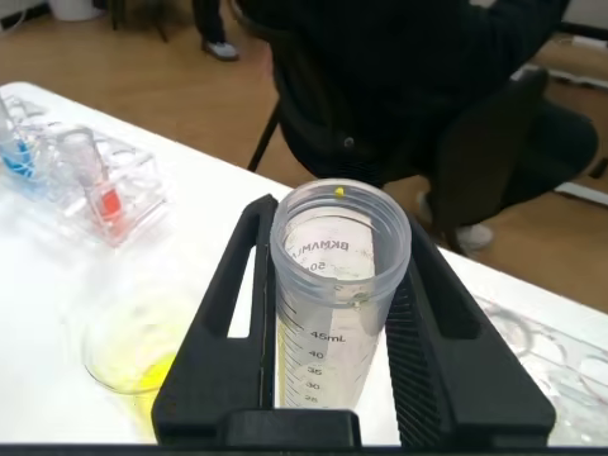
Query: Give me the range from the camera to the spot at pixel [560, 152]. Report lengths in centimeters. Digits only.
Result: 91.6
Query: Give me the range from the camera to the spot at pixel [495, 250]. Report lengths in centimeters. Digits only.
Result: 136.2
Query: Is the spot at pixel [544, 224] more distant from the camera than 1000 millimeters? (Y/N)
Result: Y
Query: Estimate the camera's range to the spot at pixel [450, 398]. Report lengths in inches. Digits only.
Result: 3.5
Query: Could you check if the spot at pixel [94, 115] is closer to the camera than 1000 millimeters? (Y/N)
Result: Y
